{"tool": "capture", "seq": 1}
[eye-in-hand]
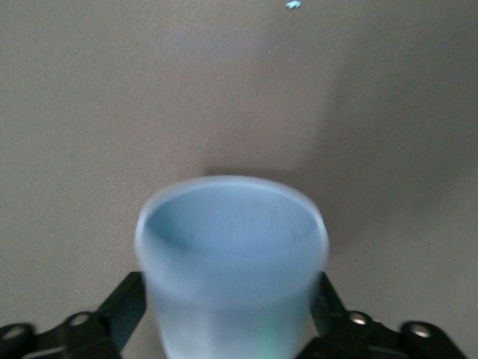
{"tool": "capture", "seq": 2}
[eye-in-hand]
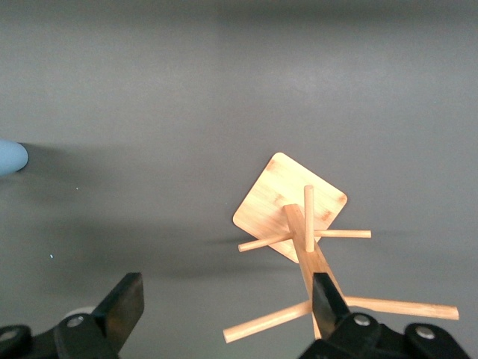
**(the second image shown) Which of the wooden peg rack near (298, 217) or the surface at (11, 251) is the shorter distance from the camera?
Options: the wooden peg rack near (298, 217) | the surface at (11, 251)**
the wooden peg rack near (298, 217)

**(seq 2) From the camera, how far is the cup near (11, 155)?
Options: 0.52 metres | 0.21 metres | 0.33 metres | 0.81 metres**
0.52 metres

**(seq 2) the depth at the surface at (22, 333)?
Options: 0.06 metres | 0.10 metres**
0.10 metres

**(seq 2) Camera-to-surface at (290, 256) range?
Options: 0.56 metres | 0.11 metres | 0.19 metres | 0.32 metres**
0.56 metres

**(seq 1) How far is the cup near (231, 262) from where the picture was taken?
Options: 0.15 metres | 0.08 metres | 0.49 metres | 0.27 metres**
0.15 metres

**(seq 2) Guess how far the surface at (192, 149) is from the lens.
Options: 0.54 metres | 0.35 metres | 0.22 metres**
0.54 metres

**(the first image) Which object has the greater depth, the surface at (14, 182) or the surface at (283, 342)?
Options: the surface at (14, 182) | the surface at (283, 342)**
the surface at (14, 182)

